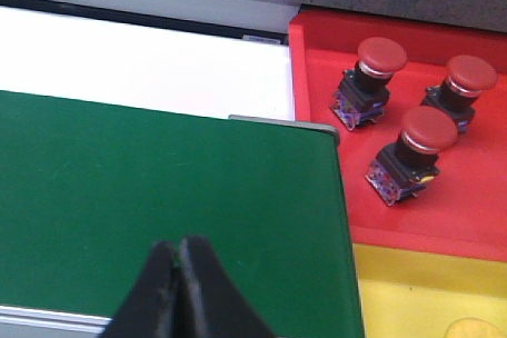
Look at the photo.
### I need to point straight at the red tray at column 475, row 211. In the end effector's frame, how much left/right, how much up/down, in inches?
right: 9.0; down: 5.4

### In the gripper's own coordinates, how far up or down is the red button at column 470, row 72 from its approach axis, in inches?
down: 1.3

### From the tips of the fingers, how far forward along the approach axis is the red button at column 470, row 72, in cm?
31.5

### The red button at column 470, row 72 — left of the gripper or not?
no

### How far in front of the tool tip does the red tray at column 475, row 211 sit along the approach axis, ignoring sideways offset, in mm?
284

